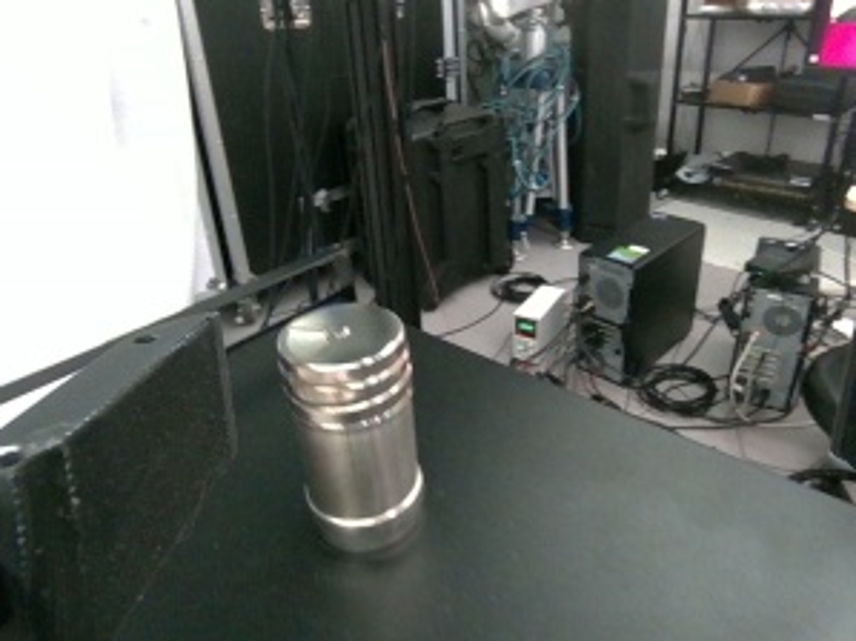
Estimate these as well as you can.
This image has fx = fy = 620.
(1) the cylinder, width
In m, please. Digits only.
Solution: 0.036
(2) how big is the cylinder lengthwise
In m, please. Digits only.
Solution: 0.091
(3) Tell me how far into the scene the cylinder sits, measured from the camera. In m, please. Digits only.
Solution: 0.191
